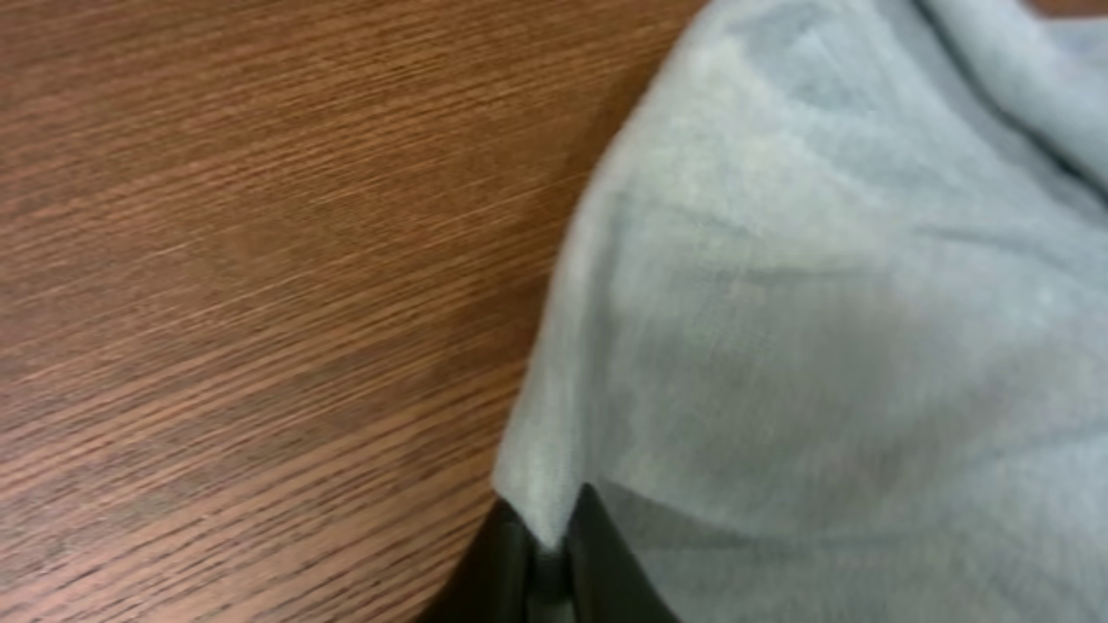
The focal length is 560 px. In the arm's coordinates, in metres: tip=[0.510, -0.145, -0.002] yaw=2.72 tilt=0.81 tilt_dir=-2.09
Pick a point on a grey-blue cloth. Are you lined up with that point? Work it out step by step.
Grey-blue cloth: pixel (818, 386)
Going straight down, the gripper lands at: (549, 512)
Offset right in the picture ≈ 0.055 m
Offset up in the picture ≈ 0.025 m
Picture right, in the arm's axes = (cos(yaw), sin(yaw)) = (cos(2.72), sin(2.72)) = (-0.912, 0.409)
Picture up, in the arm's axes = (-sin(yaw), cos(yaw)) = (-0.409, -0.912)
Move = offset right * picture right + offset up * picture up = 0.055 * (-0.912, 0.409) + 0.025 * (-0.409, -0.912) = (-0.060, 0.000) m
Target = tip + move = (0.510, -0.145) + (-0.060, 0.000) = (0.450, -0.145) m
Length of the move = sqrt((-0.060)^2 + 0.000^2) = 0.060 m
Lined up (within 0.02 m)? 0.060 >= 0.02, so no
